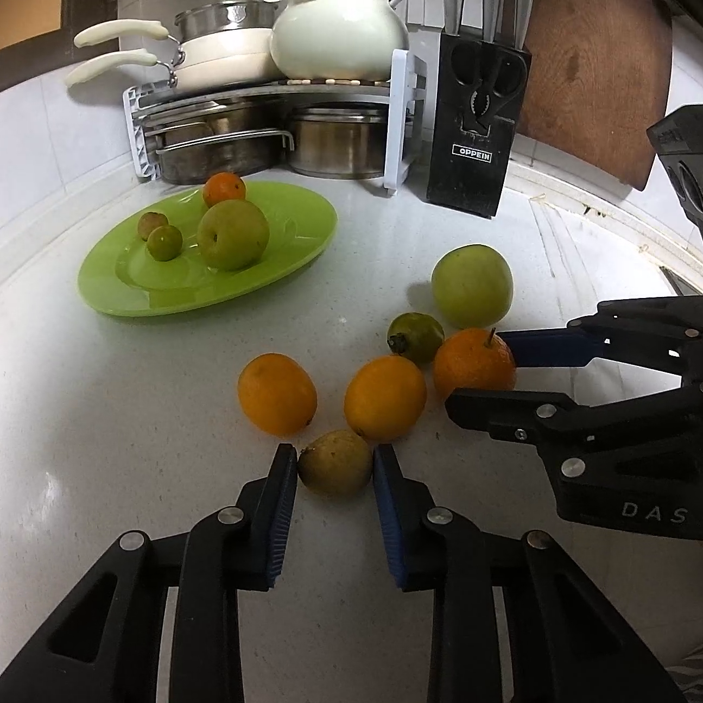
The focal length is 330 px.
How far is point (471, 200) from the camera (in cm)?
30.2
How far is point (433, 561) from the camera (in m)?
0.063
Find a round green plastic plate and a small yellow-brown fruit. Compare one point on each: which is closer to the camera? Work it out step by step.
Round green plastic plate: pixel (283, 260), depth ≈ 20.6 cm
Small yellow-brown fruit: pixel (335, 462), depth ≈ 11.2 cm
Compare the depths: 11.2 < 20.6
Closer to the camera: small yellow-brown fruit
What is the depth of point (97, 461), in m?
0.128
